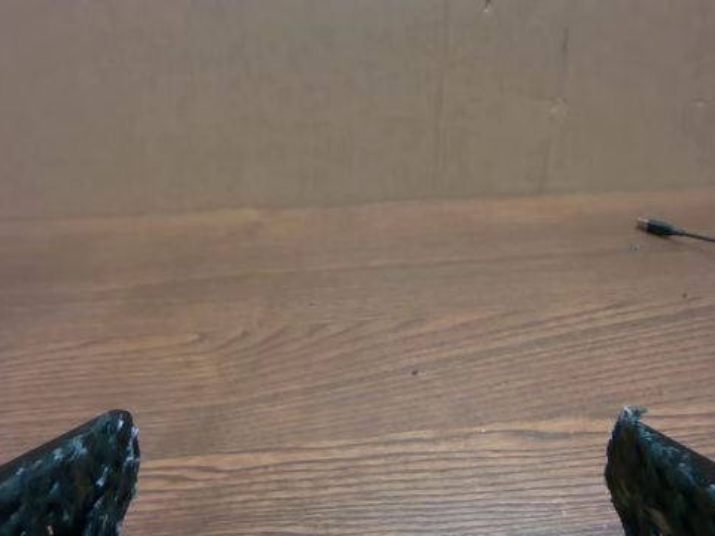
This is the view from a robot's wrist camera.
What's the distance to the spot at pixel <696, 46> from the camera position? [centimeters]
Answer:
56.3 cm
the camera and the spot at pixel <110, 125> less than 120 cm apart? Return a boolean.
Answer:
true
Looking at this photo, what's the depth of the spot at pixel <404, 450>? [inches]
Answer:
11.5 in
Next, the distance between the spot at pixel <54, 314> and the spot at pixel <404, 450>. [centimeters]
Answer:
32.8 cm
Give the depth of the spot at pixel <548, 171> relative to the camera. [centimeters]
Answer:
62.6 cm
